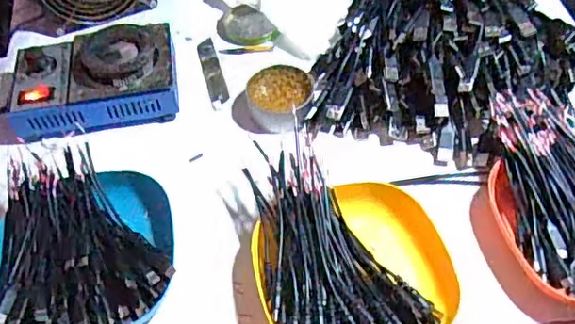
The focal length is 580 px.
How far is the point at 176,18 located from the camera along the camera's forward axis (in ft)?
2.129

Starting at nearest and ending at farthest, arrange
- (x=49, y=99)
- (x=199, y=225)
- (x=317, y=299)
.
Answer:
1. (x=317, y=299)
2. (x=199, y=225)
3. (x=49, y=99)

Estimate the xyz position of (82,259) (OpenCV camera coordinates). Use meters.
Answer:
(-0.152, 0.072, 0.431)

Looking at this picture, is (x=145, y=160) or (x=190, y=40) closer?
(x=145, y=160)

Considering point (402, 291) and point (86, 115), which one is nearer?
point (402, 291)

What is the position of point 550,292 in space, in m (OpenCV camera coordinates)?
(0.184, 0.091, 0.406)

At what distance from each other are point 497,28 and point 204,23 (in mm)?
308

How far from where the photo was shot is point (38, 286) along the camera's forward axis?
1.344 ft

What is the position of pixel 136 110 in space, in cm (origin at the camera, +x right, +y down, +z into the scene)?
(-14.0, -4.8, 53.9)

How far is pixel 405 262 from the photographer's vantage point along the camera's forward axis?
444 mm

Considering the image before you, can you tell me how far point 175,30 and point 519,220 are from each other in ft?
1.322

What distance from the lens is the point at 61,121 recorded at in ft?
1.702

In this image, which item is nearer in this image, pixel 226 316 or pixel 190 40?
pixel 226 316

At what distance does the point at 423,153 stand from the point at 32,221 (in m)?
0.329

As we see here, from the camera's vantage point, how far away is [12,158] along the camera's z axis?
47.7 centimetres

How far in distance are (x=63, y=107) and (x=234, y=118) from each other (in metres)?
0.154

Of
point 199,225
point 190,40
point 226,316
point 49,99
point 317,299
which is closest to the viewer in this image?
point 317,299

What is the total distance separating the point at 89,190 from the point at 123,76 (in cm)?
11.8

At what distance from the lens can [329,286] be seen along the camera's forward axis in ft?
1.307

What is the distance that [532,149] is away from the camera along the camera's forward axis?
0.453m

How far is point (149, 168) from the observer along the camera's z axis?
509mm

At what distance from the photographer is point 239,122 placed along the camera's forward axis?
1.816 ft

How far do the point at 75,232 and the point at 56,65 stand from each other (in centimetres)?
18.9
